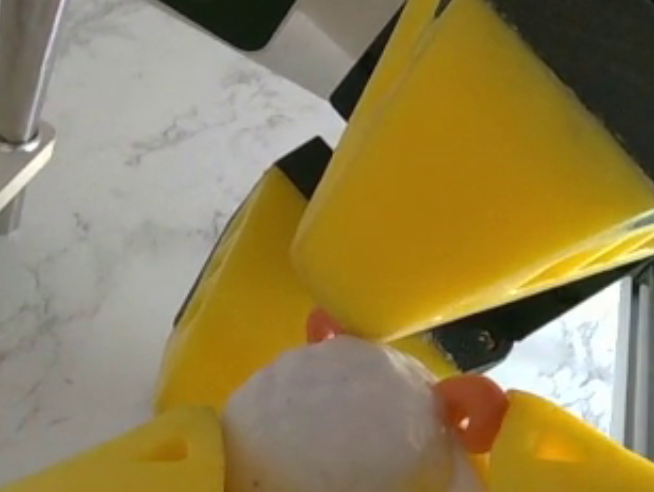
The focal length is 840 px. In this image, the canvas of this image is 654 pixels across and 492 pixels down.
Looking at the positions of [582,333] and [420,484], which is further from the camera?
[582,333]

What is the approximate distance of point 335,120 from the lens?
0.696 metres

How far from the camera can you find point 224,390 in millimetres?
141

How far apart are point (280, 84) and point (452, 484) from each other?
25.39 inches

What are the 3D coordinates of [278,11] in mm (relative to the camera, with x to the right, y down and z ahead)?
(-10, -50, 177)

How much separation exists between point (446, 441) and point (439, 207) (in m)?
0.026

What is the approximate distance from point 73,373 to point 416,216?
0.365 m

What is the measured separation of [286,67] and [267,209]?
613 mm

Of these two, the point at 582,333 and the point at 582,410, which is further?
the point at 582,333

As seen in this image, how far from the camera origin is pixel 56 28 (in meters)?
0.391

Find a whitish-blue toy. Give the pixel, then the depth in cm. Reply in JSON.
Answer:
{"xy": [350, 480], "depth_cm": 8.0}

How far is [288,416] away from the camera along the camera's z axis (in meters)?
0.084

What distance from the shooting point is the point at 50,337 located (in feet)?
1.429

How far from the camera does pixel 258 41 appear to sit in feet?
0.603

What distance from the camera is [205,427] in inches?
3.42

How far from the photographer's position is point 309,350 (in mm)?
92

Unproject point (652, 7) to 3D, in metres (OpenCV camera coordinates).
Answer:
(0.044, -0.032, 0.110)

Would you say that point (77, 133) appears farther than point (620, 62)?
Yes
